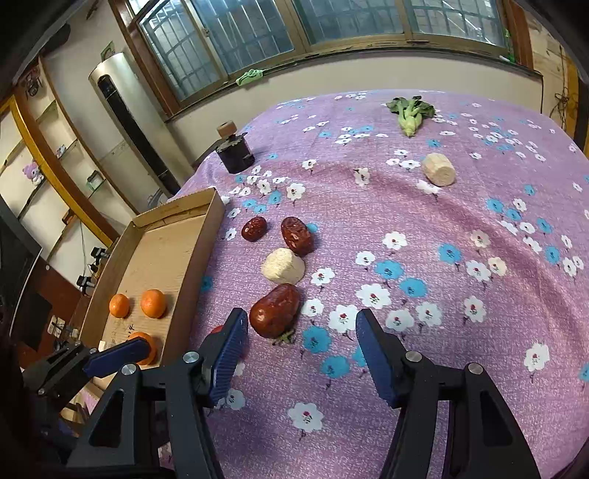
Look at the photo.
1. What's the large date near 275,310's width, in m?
0.047
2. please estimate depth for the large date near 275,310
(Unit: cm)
16.5
